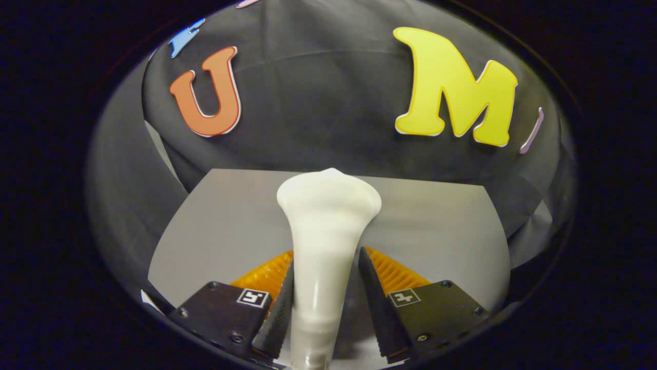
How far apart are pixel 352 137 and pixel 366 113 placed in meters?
0.074

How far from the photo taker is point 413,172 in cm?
40.1

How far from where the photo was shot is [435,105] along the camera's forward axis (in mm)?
257

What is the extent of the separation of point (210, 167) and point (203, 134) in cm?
14.5

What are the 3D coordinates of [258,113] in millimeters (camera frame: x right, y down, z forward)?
(-178, -201, 326)

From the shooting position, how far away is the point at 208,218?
0.167 meters

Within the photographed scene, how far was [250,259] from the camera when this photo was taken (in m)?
0.128

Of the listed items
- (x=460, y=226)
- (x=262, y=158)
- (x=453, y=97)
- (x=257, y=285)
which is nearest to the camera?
(x=257, y=285)

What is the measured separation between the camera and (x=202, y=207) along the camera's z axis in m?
0.180

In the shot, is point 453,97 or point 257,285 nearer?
point 257,285

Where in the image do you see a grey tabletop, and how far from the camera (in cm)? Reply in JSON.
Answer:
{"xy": [220, 221], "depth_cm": 16.3}

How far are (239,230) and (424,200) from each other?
8.52 inches

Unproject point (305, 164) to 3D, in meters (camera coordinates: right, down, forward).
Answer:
(-0.075, -0.069, 0.432)

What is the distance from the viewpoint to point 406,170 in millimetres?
401

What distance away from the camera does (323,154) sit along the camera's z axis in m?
0.407

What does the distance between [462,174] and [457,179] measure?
0.080ft

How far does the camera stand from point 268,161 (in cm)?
43.0

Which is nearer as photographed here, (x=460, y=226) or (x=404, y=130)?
(x=460, y=226)

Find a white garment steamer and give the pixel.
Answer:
[328,205]
